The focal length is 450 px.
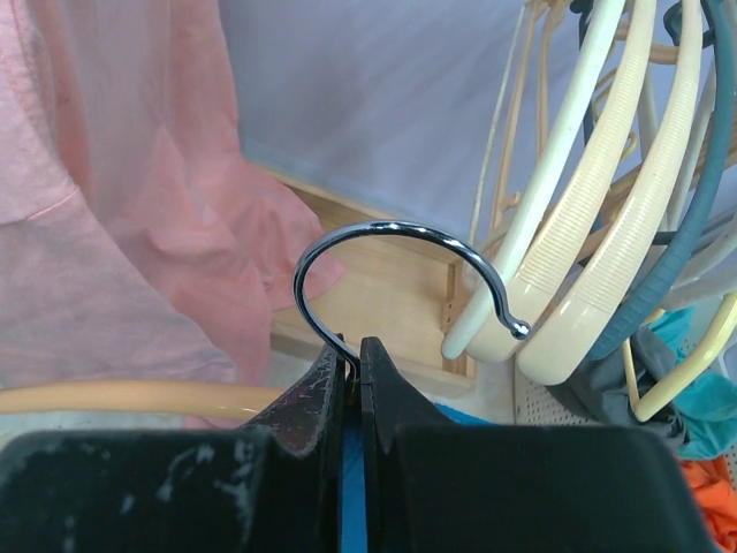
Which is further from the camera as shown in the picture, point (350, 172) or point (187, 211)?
point (350, 172)

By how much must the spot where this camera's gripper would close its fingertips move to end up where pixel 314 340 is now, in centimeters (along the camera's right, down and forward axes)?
(-6.1, 5.3, 39.7)

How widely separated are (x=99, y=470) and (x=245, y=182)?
1.939 feet

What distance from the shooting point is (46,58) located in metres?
0.158

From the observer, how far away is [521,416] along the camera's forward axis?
650 mm

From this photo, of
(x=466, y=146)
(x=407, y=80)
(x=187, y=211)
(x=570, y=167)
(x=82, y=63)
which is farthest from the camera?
(x=466, y=146)

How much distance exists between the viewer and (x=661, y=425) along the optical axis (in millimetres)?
531

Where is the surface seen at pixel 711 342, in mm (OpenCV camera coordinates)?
(170, 31, 221)

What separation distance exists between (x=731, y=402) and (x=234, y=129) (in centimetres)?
76.3

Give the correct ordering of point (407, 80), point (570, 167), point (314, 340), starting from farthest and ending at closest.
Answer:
point (407, 80), point (314, 340), point (570, 167)

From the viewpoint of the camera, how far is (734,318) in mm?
219

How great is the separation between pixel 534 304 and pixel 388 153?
54.8cm

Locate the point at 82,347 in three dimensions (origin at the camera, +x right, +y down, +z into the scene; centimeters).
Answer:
(-17.4, 4.1, 27.1)

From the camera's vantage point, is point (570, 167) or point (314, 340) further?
point (314, 340)

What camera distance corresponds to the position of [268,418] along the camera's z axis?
8.0 cm

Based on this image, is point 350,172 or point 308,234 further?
point 350,172

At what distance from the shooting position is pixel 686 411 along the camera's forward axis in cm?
64.7

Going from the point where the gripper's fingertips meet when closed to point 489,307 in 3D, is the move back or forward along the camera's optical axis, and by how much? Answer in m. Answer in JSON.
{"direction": "forward", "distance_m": 0.050}

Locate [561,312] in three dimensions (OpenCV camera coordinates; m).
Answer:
(0.086, 0.015, 0.201)

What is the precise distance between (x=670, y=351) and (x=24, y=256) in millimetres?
641

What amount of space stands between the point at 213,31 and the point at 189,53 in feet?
0.115

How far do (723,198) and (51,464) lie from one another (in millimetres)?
875

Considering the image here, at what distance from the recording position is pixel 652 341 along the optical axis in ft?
1.793

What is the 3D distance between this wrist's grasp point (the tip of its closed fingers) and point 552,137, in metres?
0.124

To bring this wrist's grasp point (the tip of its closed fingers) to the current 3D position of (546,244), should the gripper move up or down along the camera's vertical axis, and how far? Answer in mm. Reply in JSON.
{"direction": "up", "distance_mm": 35}

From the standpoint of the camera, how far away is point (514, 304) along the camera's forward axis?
201 mm

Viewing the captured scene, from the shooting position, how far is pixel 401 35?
55.3cm
